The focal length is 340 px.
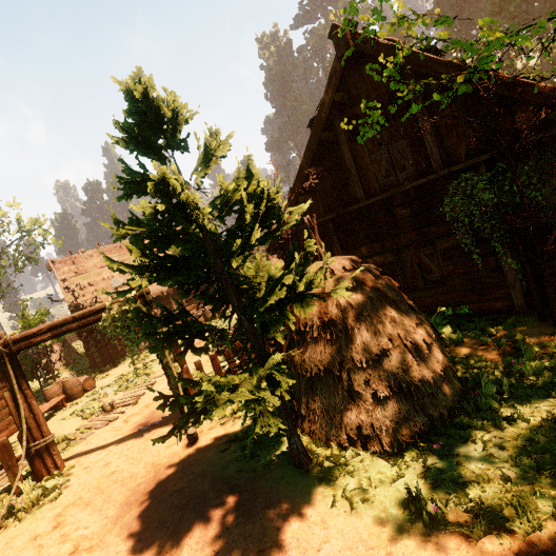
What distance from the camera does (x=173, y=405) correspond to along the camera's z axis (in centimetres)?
506

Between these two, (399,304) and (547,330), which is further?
(547,330)

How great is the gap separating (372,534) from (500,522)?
4.79ft

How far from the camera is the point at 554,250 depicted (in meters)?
7.71

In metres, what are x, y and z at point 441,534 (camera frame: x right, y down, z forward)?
(1.91, 3.02, 4.05)

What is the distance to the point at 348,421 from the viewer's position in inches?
222

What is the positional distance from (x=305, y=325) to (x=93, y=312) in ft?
17.8

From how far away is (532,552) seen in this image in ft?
11.7

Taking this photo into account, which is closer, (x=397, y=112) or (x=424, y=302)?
(x=424, y=302)

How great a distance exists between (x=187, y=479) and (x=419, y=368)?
464 cm

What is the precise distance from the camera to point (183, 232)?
4.70 meters

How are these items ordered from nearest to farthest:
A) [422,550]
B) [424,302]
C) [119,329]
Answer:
[422,550]
[119,329]
[424,302]

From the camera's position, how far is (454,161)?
8549mm

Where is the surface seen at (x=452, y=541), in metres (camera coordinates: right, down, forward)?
(1.97, 3.01, 3.93)

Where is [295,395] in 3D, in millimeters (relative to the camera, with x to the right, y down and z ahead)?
(321, 2307, 6610)

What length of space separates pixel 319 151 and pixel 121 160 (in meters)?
7.06

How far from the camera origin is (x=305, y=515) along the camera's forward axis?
4.74 metres

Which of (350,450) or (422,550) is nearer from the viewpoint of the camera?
(422,550)

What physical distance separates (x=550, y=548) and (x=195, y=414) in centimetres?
427

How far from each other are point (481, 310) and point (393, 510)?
6.04 metres

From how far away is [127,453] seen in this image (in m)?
8.16

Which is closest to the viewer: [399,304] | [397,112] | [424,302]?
[399,304]

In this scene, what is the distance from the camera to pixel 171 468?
6.73 m
